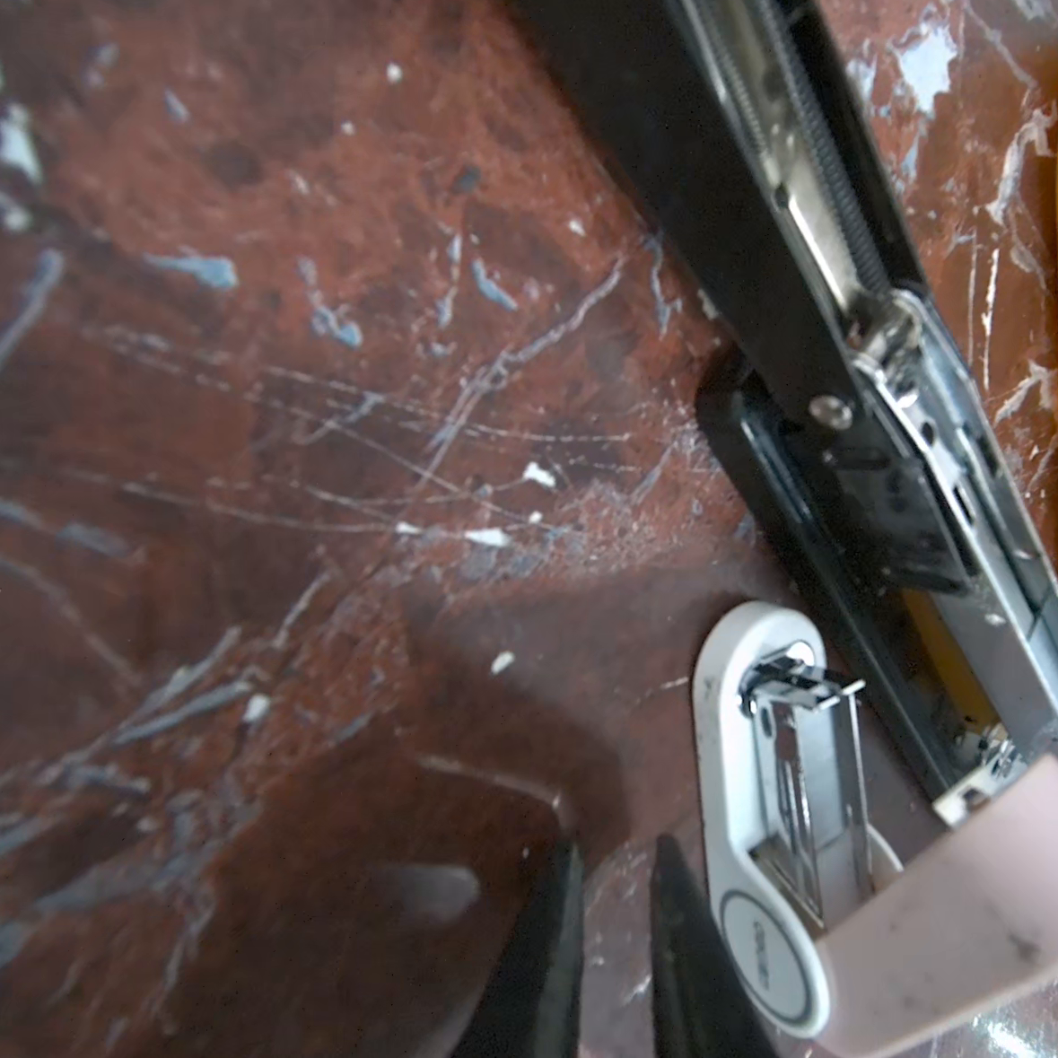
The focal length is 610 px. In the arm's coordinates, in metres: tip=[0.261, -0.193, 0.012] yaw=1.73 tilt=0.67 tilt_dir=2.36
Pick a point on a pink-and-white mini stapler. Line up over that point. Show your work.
Pink-and-white mini stapler: pixel (724, 738)
Going straight down, the gripper lands at: (586, 855)
Offset right in the image ≈ 0.023 m
Offset up in the image ≈ 0.017 m
Image right, in the arm's axes = (cos(yaw), sin(yaw)) = (cos(1.73), sin(1.73)) = (-0.159, 0.987)
Image up, in the arm's axes = (-sin(yaw), cos(yaw)) = (-0.987, -0.159)
Move = offset right × image right + offset up × image up = 0.023 × (-0.159, 0.987) + 0.017 × (-0.987, -0.159) = (-0.020, 0.020) m
Target = tip + move = (0.261, -0.193) + (-0.020, 0.020) = (0.241, -0.173) m
Length of the move = √((-0.020)² + 0.020²) = 0.028 m
Already lined up (within 0.02 m)? 0.028 ≥ 0.02, so no
